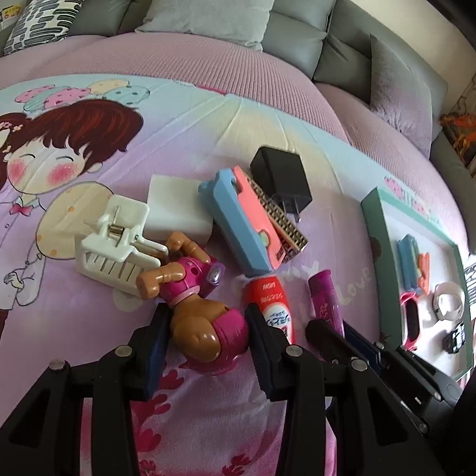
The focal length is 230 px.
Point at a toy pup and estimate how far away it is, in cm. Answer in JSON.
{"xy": [209, 333], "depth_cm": 9.2}
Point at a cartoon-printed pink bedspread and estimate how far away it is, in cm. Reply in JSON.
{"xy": [57, 154], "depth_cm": 15.5}
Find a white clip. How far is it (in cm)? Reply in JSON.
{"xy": [116, 253], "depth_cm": 9.4}
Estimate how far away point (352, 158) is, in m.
0.261
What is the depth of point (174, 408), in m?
0.105
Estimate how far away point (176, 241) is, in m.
0.125
